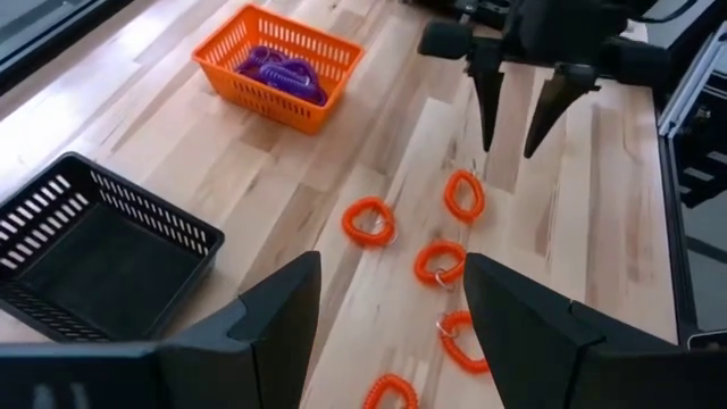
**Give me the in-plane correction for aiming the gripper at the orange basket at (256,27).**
145 mm to the left; 110 mm up

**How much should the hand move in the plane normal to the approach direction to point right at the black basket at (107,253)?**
233 mm to the left; 88 mm down

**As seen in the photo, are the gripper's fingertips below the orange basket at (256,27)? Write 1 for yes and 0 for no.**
1

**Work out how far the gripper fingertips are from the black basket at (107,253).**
310 mm

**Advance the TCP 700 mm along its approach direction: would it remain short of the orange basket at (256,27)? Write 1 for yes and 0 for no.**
0

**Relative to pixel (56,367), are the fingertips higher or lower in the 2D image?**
higher

